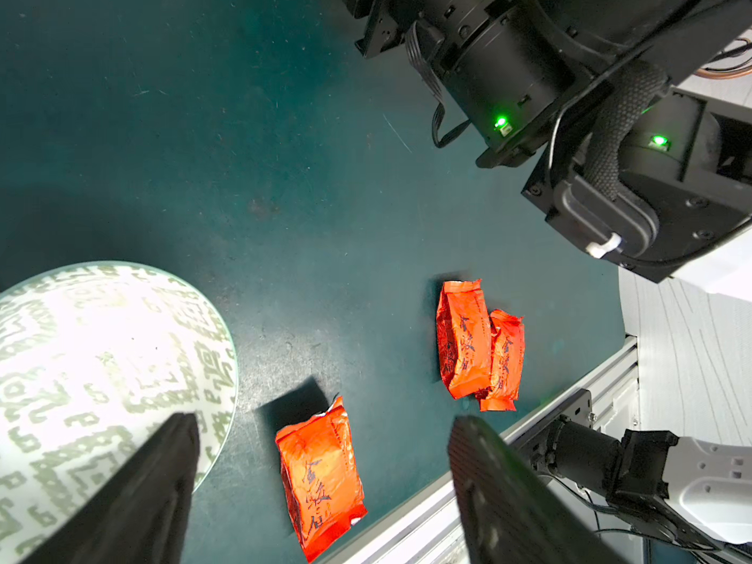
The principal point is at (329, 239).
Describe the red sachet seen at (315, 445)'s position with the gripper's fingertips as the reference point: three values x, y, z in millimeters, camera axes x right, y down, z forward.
(-7, 83, 147)

